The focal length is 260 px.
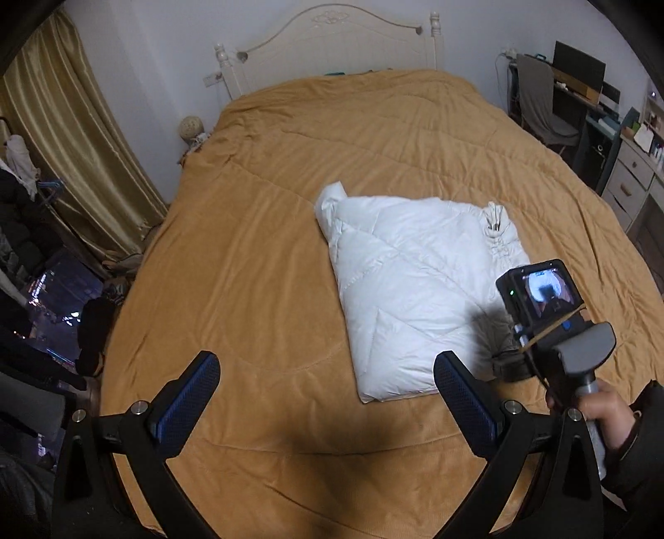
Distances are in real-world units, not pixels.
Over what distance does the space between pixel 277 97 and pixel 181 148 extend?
907 mm

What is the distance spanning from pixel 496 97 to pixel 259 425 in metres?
2.33

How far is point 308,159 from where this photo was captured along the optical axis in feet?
2.58

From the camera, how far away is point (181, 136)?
4.789 feet

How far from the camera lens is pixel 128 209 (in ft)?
4.27

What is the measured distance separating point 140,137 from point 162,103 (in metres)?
0.30

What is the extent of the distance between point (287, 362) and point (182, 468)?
283mm

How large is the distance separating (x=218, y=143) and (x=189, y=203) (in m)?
0.45

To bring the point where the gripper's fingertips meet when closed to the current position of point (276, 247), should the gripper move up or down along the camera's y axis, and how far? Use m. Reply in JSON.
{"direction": "up", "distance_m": 0.099}

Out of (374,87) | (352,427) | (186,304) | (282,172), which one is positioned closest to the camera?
(352,427)

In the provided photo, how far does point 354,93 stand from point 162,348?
145.2cm

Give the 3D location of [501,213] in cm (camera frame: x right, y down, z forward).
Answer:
(37.4, -13.5, 45.3)

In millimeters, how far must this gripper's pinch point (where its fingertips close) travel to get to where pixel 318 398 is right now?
270

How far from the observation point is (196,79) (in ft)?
4.16

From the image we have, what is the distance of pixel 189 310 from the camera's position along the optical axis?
1.629 ft

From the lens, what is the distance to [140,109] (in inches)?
44.84

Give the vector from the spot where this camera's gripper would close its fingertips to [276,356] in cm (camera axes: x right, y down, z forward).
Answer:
(-8.9, 10.2, 28.1)

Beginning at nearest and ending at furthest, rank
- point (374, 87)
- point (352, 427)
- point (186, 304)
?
1. point (352, 427)
2. point (186, 304)
3. point (374, 87)

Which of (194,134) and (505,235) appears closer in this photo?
(505,235)

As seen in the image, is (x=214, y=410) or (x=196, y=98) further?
(x=196, y=98)

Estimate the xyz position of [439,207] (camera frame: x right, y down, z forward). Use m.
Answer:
(0.222, -0.136, 0.467)

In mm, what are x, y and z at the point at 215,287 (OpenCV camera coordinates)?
(-251, 25, 525)

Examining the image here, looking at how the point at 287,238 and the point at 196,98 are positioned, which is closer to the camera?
the point at 287,238

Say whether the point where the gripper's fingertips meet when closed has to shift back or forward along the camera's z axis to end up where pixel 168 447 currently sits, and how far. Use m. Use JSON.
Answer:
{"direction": "back", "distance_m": 0.073}

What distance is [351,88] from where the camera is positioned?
117.6 cm

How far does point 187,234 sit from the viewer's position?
25.53 inches

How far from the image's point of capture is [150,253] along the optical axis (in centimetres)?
62.9
